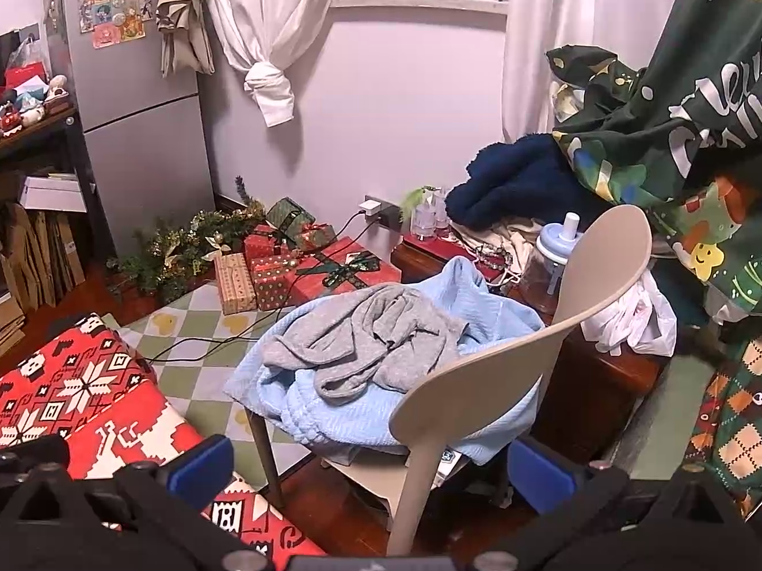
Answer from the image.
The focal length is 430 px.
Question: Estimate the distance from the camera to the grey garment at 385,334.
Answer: About 50.3 cm.

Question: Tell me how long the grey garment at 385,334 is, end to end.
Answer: It measures roughly 24.9 cm.

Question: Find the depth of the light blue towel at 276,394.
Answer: Roughly 51.2 cm from the viewpoint.

